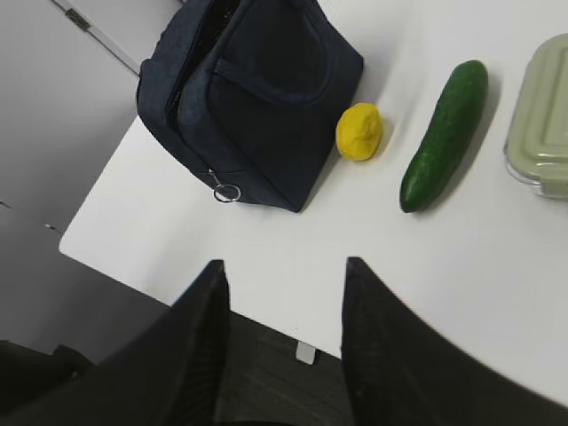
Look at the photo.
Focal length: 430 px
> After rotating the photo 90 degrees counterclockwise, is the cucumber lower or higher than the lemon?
higher
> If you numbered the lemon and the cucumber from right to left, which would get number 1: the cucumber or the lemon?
the cucumber
